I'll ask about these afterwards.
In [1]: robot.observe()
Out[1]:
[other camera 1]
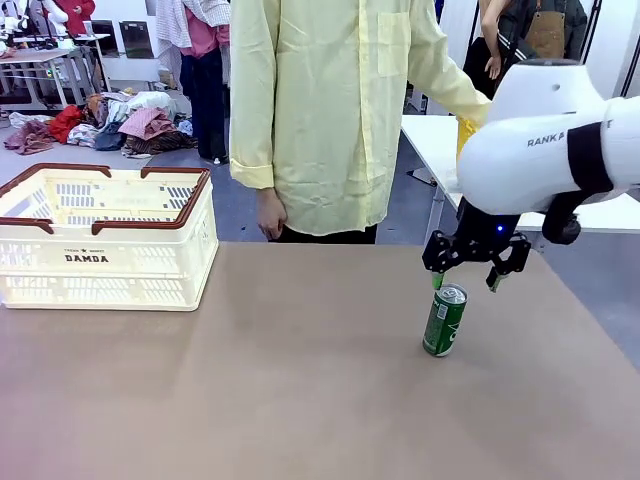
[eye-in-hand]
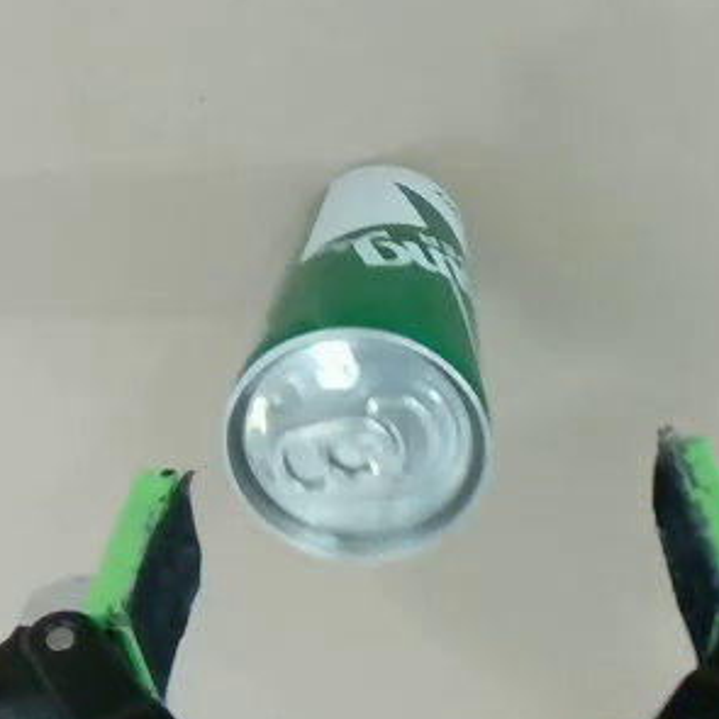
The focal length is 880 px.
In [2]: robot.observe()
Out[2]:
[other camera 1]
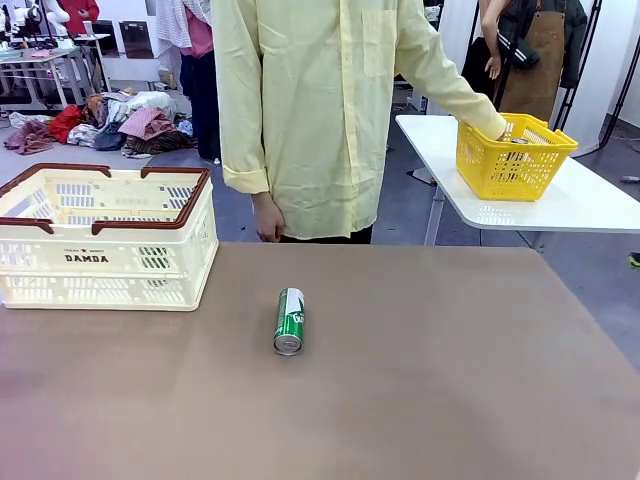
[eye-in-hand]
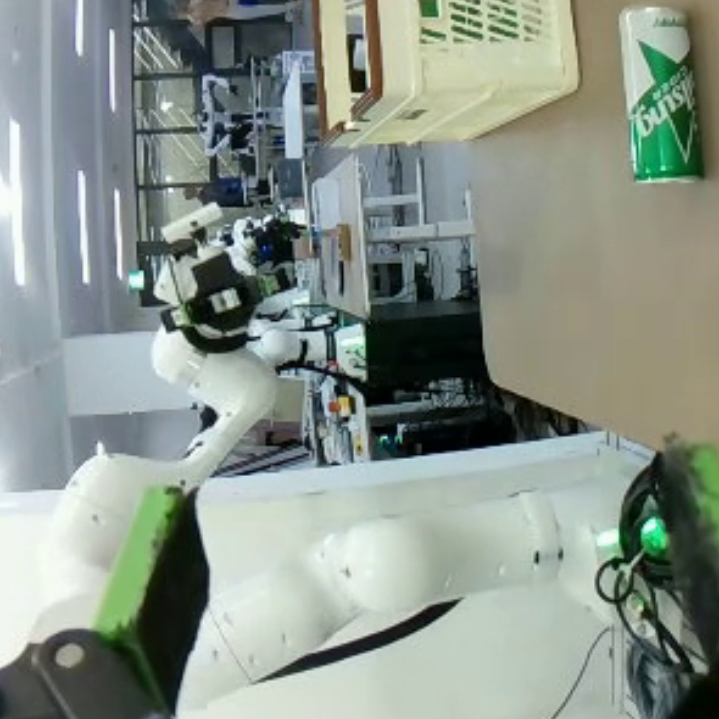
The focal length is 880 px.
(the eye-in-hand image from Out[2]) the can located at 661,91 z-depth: 24 inches
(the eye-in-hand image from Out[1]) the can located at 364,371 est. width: 2 inches
